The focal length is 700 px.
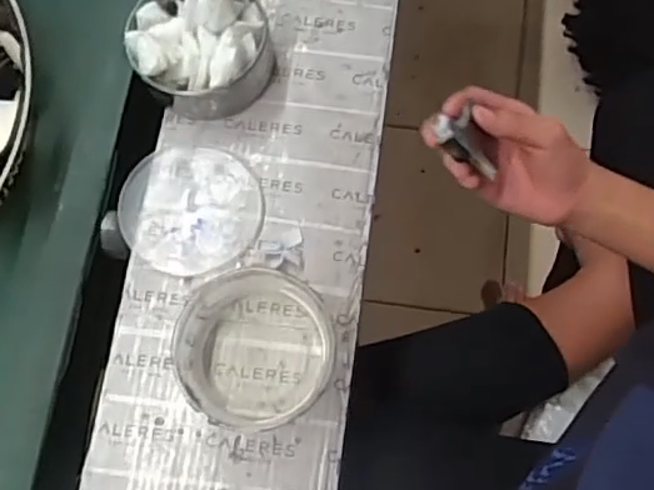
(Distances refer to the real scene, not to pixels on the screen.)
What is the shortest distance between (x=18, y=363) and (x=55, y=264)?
0.087m

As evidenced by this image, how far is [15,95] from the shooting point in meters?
0.603

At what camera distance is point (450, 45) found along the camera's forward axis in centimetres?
167.2

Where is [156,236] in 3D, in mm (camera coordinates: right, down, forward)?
(-146, -7, 605)

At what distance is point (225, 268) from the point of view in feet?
1.923

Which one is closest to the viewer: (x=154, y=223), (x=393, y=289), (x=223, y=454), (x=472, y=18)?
(x=223, y=454)

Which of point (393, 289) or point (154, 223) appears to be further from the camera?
point (393, 289)

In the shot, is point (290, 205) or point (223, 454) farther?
point (290, 205)

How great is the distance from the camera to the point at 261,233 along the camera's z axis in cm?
60.0

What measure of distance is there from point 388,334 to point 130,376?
91.0 centimetres

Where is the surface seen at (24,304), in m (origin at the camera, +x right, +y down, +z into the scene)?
(-0.255, 0.050, 0.600)

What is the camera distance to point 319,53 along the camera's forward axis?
652 millimetres

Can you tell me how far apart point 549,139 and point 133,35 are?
35.3 centimetres

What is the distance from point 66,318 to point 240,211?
0.560ft

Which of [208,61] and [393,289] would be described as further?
[393,289]

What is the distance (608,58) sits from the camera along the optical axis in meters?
1.506

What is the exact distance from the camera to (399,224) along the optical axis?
1501 mm

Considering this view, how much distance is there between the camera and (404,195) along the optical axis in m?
1.520

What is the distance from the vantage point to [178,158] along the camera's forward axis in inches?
24.56

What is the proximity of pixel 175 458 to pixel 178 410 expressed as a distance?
0.036 metres

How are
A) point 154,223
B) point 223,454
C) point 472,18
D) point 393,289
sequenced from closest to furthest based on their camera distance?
point 223,454 < point 154,223 < point 393,289 < point 472,18

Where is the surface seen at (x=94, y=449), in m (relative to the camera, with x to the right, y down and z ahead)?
(-0.182, 0.160, 0.555)

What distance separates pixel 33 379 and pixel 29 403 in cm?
1.9
